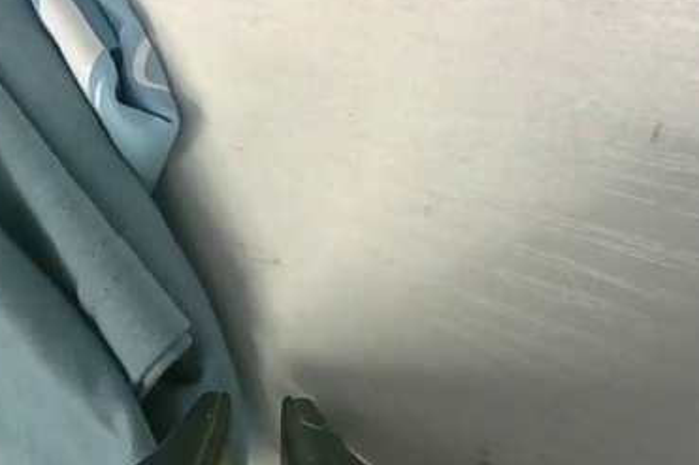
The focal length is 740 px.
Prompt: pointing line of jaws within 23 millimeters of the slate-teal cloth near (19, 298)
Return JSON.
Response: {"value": false}

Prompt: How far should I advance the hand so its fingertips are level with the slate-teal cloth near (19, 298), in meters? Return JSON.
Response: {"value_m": 0.017}

